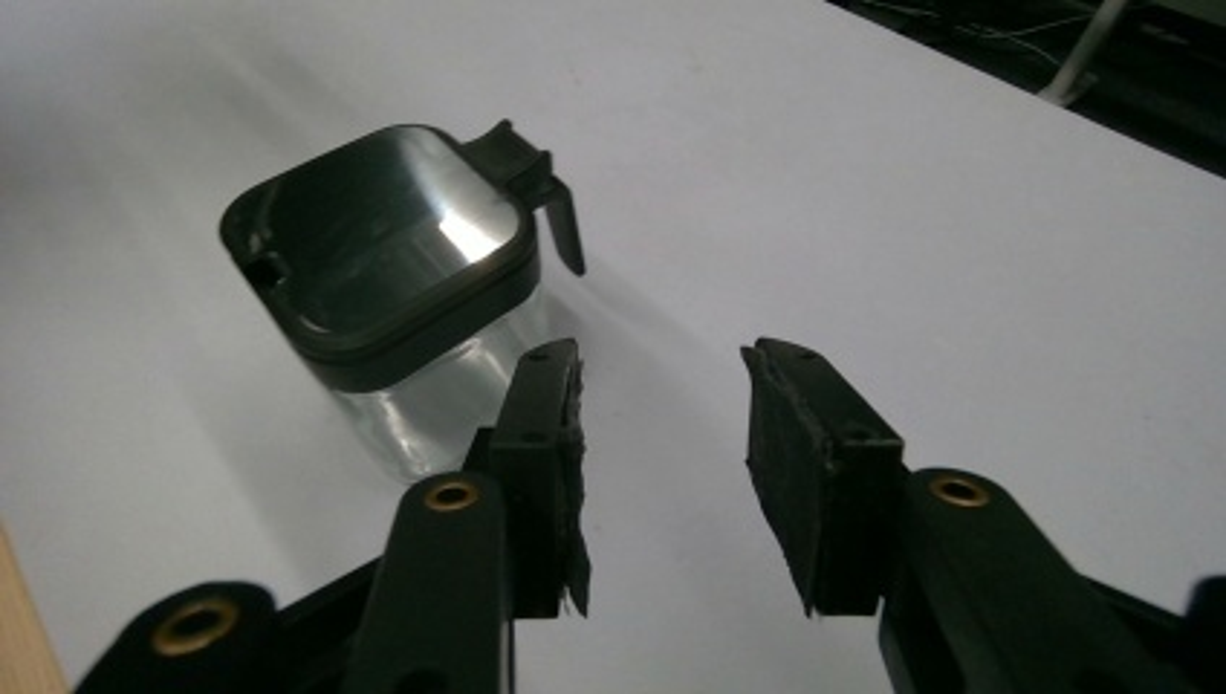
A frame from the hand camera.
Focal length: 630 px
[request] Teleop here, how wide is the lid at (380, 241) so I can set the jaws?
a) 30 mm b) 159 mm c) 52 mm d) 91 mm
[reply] d
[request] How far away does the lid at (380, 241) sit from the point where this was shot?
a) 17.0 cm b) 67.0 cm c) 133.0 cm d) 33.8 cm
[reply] a
